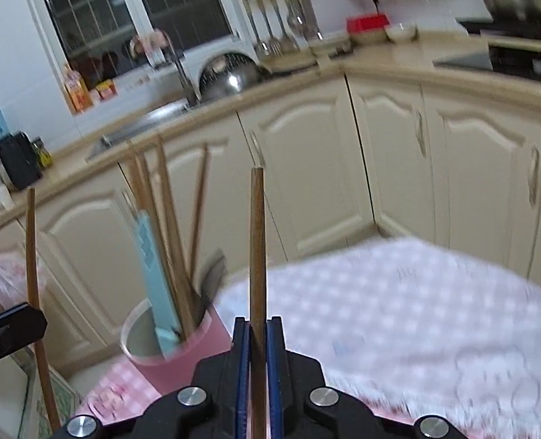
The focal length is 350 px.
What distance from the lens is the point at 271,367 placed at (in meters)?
0.091

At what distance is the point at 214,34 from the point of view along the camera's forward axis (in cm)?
161.3

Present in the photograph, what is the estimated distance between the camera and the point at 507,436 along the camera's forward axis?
0.598ft

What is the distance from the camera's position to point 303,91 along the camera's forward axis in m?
1.201

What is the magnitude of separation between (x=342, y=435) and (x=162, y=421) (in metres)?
0.039

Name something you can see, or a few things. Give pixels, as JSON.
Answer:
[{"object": "pink cup", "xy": [192, 357]}]

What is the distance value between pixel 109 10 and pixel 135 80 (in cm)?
40.3

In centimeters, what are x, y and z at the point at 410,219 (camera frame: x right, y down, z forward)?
(52.5, -0.4, 126.6)

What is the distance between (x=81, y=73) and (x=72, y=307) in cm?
109.8

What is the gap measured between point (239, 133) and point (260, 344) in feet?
3.706

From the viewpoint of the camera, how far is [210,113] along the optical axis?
1.125 m

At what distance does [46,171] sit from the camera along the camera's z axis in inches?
51.38

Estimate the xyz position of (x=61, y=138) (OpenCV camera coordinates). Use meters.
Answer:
(-0.989, -0.398, 1.452)

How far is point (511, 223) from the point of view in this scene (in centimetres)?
74.9

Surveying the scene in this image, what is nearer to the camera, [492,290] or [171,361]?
[171,361]

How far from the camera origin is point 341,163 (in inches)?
53.91

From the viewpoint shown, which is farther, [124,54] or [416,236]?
[124,54]

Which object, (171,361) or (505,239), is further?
(505,239)
